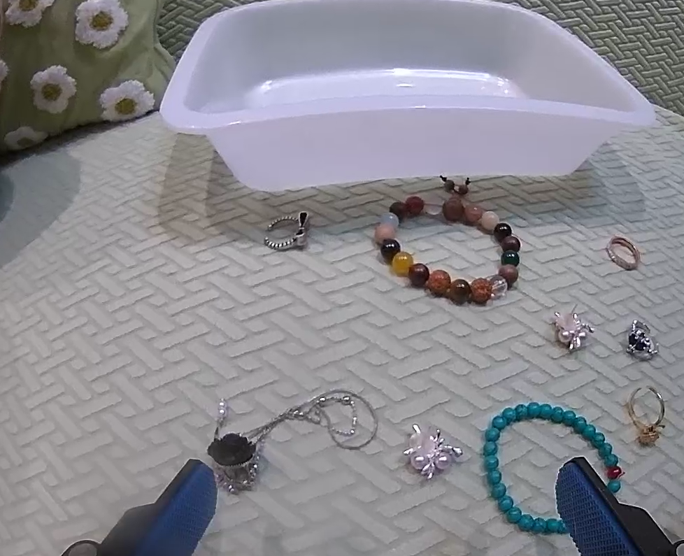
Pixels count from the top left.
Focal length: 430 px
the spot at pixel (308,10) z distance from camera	30.2 centimetres
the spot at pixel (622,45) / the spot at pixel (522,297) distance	34.3 centimetres
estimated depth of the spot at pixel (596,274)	21.7 centimetres
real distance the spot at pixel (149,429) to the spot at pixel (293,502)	7.1 centimetres
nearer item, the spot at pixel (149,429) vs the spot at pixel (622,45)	the spot at pixel (149,429)
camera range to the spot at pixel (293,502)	14.7 centimetres
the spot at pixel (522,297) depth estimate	20.5 centimetres
